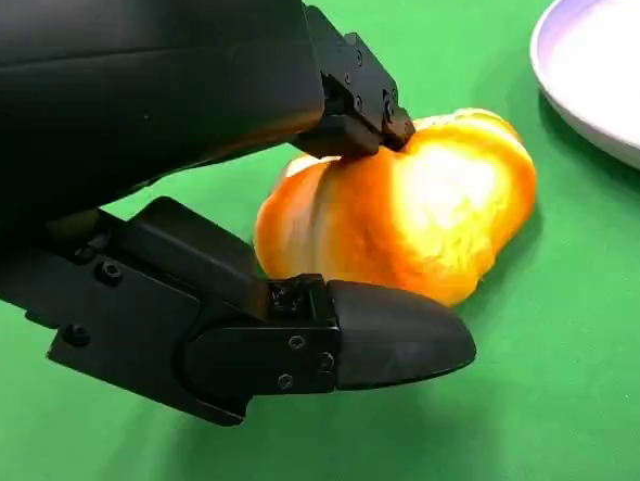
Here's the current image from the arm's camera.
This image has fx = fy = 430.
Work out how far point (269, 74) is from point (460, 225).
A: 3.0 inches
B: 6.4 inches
A
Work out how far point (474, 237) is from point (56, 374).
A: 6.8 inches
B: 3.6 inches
A
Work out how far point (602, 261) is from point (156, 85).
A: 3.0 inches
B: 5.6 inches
B
